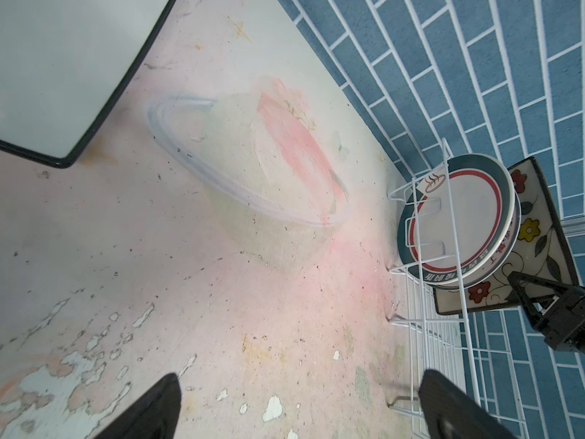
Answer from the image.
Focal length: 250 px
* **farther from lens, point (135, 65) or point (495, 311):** point (495, 311)
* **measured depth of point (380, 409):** 31.1 centimetres
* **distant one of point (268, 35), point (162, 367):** point (268, 35)
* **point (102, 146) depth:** 17.0 centimetres
